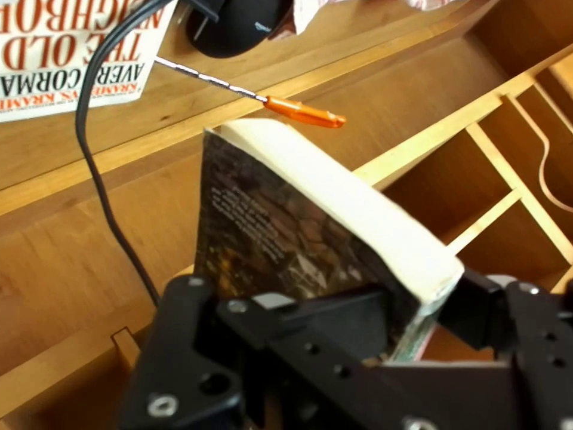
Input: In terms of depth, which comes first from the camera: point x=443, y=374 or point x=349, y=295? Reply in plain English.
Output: Checking point x=443, y=374 against point x=349, y=295, the one with less depth is point x=443, y=374.
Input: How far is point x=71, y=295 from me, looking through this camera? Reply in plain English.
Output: Measured from the camera, point x=71, y=295 is 0.369 m away.
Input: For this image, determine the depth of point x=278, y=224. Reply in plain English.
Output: The distance between the lens and point x=278, y=224 is 0.164 m.
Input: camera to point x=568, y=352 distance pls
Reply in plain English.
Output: Point x=568, y=352 appears at a camera distance of 0.087 m.
